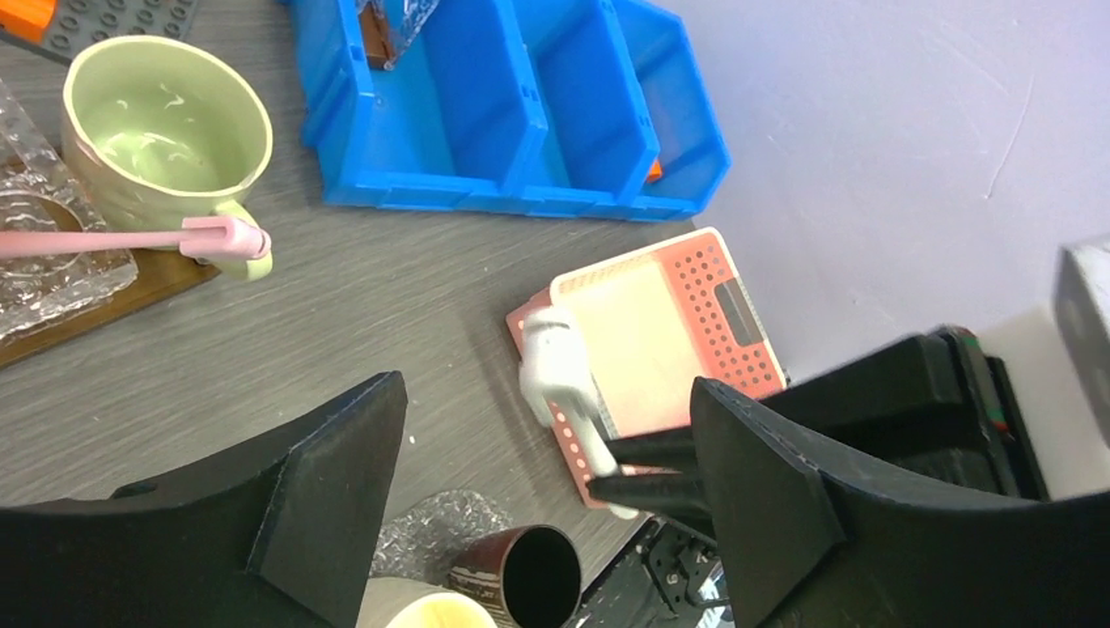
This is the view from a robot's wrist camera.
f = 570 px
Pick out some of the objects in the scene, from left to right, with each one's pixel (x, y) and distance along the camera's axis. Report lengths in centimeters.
- clear plastic packaging: [38, 191], 24.1 cm
- green mug: [159, 132], 33.6 cm
- brown wooden board: [161, 275], 33.1 cm
- pink toothbrush: [214, 237], 22.2 cm
- clear plastic packaging: [422, 543], 40.9 cm
- blue compartment bin: [460, 117], 52.0 cm
- dark brown cup: [526, 576], 40.0 cm
- blue compartment bin: [601, 138], 59.5 cm
- pink plastic basket: [653, 319], 66.1 cm
- blue compartment bin: [694, 157], 68.9 cm

